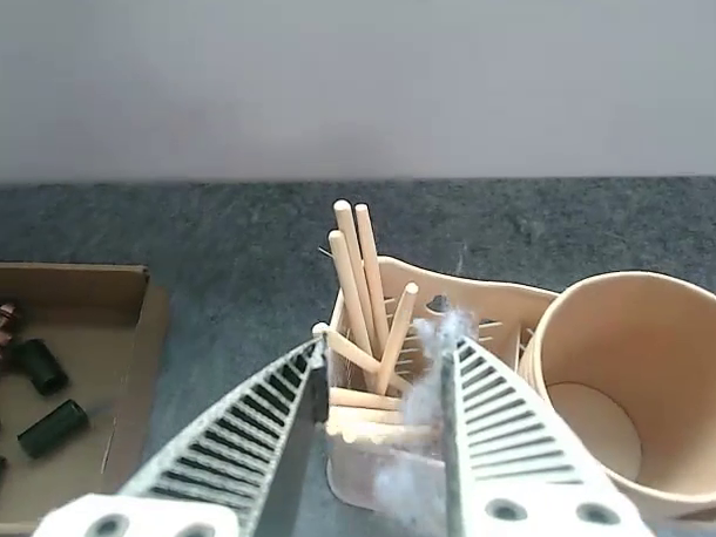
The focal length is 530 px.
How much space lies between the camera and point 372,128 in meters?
0.403

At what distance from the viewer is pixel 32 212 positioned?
41.7 cm

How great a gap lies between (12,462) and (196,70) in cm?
27.1

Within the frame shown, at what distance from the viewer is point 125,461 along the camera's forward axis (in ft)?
0.958

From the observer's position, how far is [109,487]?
0.273 metres

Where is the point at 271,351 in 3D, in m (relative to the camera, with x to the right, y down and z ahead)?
(-0.058, 0.056, 0.359)

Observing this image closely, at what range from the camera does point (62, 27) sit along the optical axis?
0.328m

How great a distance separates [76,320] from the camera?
368mm

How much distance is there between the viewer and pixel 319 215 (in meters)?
0.419

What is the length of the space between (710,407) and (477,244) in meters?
0.232

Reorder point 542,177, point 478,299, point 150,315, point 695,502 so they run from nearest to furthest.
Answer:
point 695,502 < point 478,299 < point 150,315 < point 542,177

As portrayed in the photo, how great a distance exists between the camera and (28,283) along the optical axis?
13.81 inches

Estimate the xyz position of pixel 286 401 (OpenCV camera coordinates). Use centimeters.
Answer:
(-1.5, 2.7, 10.9)

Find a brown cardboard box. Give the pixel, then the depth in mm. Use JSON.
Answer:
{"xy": [110, 338], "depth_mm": 361}

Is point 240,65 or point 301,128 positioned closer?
point 240,65

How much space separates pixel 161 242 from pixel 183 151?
0.075m

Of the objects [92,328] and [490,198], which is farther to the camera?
[490,198]

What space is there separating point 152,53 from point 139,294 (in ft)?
0.522
